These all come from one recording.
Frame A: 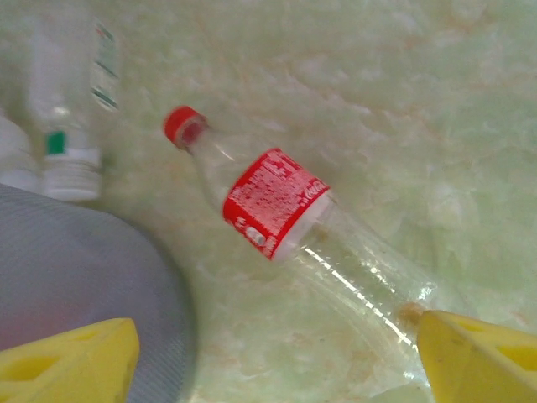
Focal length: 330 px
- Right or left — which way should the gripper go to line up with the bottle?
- Left.
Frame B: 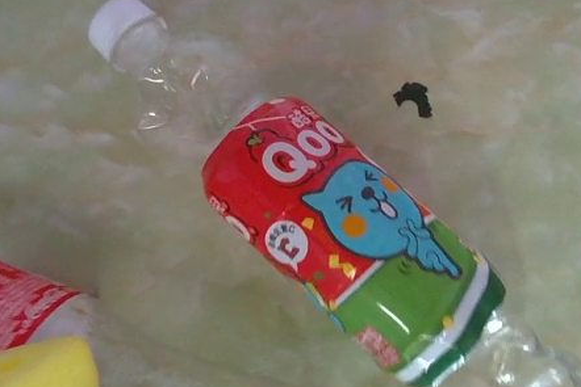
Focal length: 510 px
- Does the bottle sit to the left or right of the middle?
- Right.
